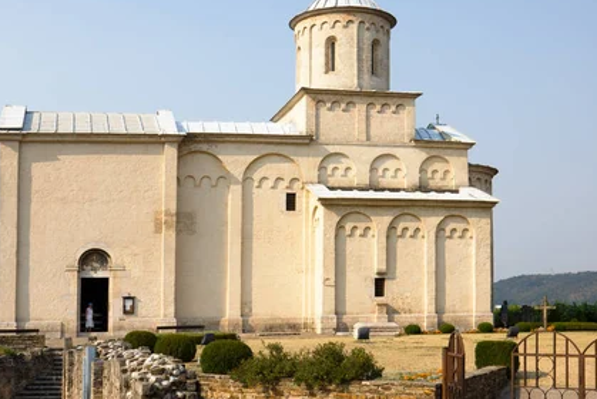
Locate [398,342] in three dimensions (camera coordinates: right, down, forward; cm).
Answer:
(284, 408, 2533)

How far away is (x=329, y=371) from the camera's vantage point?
12.3 metres

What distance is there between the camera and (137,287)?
31888 millimetres

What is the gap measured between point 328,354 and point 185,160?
21505mm

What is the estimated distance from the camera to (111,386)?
17.2 m

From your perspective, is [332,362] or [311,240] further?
[311,240]

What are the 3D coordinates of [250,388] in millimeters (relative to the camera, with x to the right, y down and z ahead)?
(-721, 2808, 13208)

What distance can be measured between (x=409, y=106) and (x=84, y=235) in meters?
13.3

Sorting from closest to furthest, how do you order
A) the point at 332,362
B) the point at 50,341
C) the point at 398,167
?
the point at 332,362
the point at 50,341
the point at 398,167

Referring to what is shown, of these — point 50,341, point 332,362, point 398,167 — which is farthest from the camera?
point 398,167

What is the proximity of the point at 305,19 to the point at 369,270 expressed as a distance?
10.6m

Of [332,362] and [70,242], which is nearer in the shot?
[332,362]

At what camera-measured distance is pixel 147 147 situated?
32.6 m

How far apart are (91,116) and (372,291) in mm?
12754

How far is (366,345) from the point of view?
956 inches

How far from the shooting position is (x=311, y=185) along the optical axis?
3359cm

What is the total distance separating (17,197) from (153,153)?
5.02m

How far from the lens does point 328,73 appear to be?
35.4 metres

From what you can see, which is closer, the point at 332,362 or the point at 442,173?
the point at 332,362

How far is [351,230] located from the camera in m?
32.8

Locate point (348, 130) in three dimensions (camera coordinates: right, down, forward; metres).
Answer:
(1.92, -2.66, 34.43)

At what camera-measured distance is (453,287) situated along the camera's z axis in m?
33.6

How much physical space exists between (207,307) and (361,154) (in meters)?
8.26
